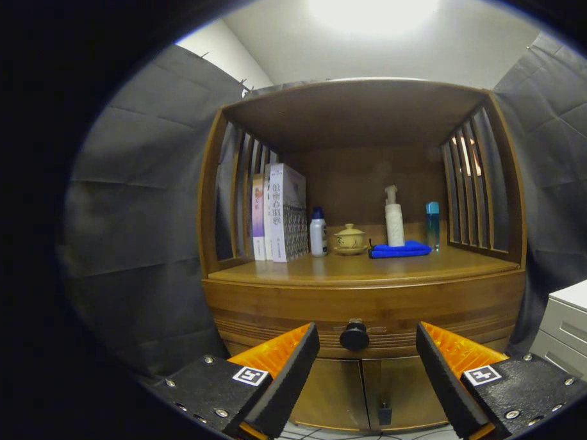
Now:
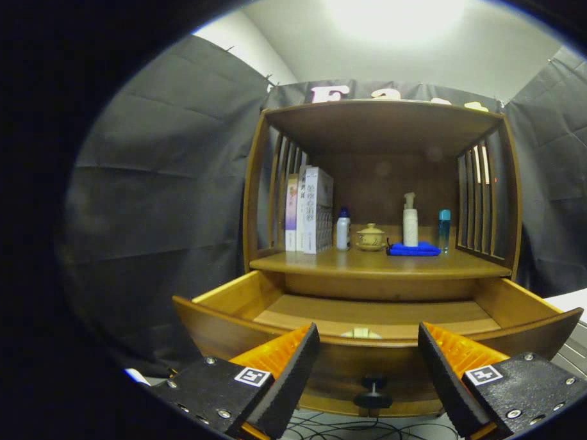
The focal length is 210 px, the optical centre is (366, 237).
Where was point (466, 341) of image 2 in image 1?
on the gripper
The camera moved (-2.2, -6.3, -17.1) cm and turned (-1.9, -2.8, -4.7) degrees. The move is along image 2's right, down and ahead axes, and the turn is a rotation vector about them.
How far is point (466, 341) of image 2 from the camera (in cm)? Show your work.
Match in image 1: it moves with the camera, so can't triangulate
Depth: about 10.2 cm
